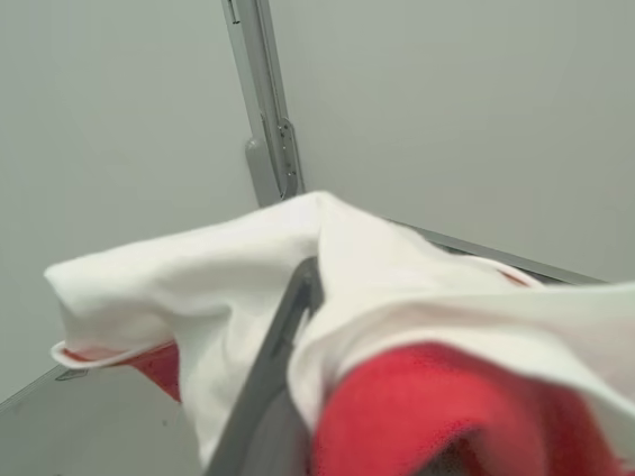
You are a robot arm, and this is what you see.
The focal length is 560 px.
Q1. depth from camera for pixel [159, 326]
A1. I'd say 5.4 inches.

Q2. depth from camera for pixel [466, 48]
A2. I'd say 29.7 inches.

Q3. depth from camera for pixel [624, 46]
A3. I'd say 24.8 inches.

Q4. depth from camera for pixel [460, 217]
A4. I'd say 35.2 inches.

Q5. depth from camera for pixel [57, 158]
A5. I'd say 28.5 inches.

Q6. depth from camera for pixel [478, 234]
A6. I'd say 34.8 inches.

